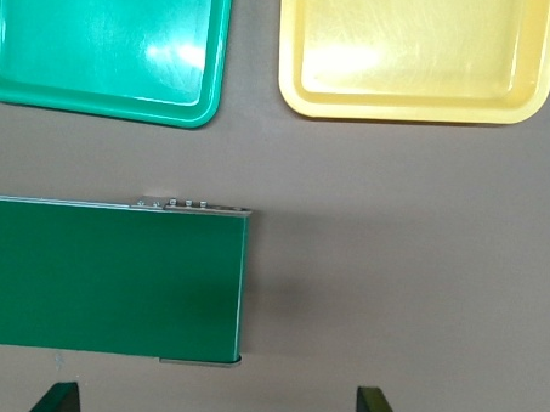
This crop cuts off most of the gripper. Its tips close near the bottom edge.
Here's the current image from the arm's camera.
[request] Compute the distance along the gripper's forward axis from the finger tips to the yellow tray located at [413, 27].
[reply] 33.0 cm
[request] How much should the hand move in the plane perpendicular to the gripper's axis to point right at the yellow tray located at [413, 27]?
[reply] right: 17.4 cm; up: 22.3 cm
